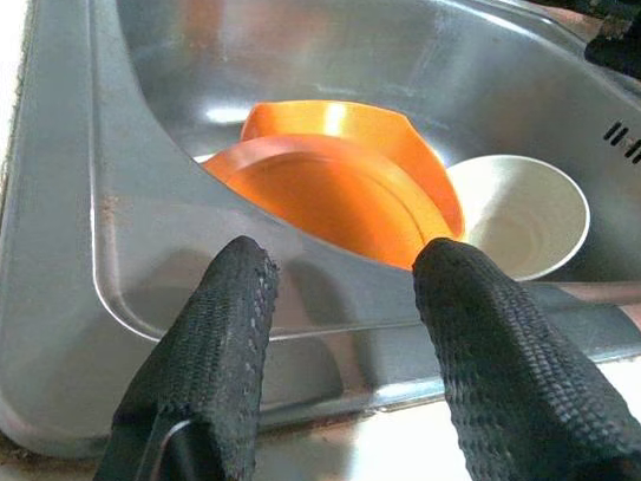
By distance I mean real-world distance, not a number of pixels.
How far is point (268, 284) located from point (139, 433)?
Roughly 4.1 centimeters.
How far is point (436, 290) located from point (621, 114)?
Roughly 48.3 centimeters.
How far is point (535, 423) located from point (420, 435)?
Roughly 5.8 centimeters.
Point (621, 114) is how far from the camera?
Point (621, 114) sits about 47.0 centimeters away.
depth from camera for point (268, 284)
9.5 centimeters.
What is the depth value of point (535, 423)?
It's 6.1 centimeters away.
